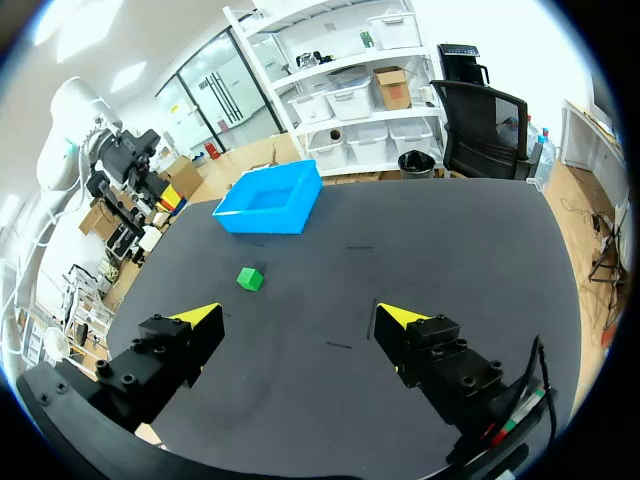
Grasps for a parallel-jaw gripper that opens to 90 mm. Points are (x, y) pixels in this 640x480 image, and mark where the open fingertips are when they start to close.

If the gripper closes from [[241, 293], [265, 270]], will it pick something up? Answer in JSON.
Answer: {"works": true}

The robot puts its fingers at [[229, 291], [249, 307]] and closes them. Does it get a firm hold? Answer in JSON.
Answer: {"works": false, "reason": "misses"}

